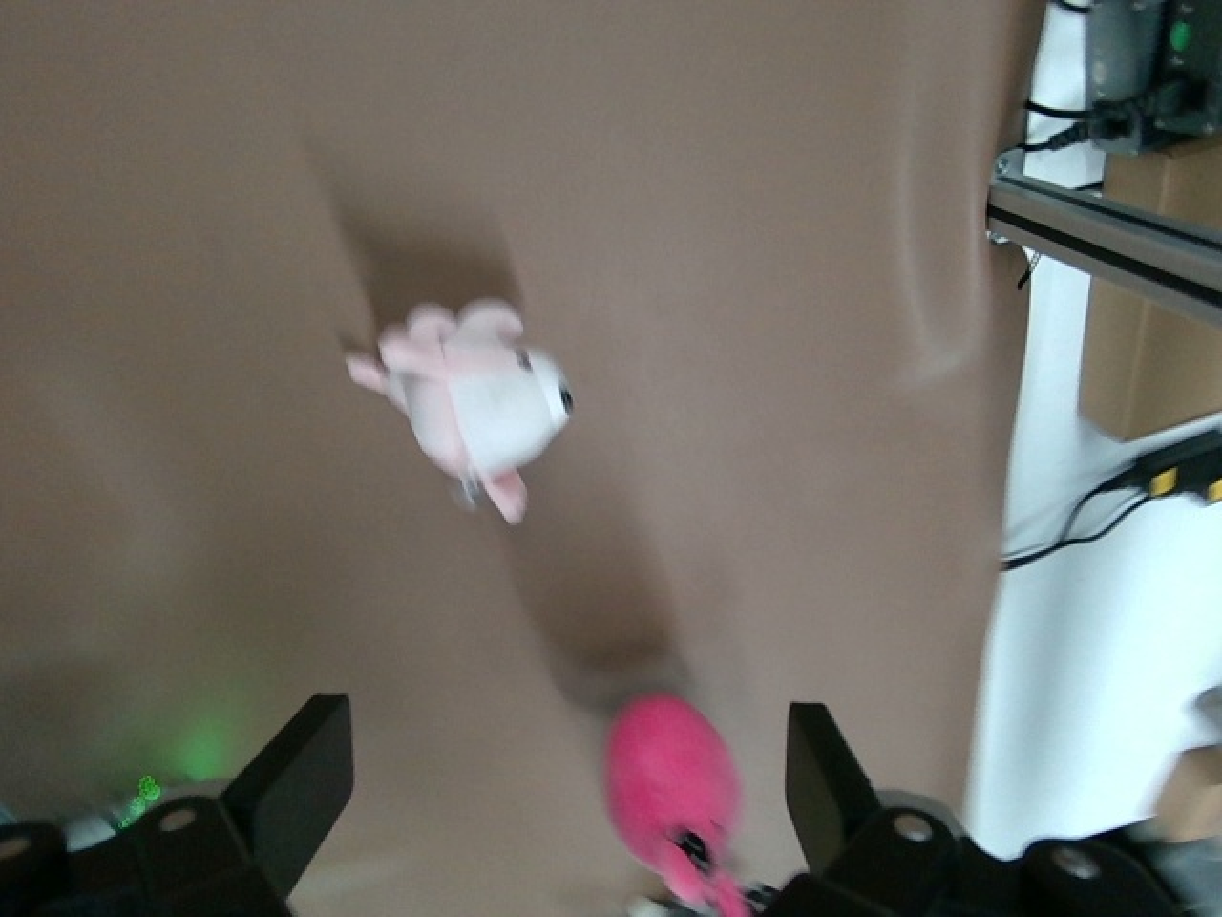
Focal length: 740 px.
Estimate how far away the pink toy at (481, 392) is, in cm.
52.6
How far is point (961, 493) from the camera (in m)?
0.822
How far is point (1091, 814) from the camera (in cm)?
127.2
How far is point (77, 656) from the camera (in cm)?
72.8
